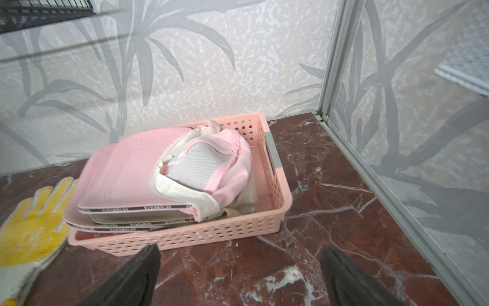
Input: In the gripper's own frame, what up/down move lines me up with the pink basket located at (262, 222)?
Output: Down 9.7 centimetres.
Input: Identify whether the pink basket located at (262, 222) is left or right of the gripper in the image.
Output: Right.
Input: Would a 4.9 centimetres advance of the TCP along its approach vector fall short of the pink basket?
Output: Yes.
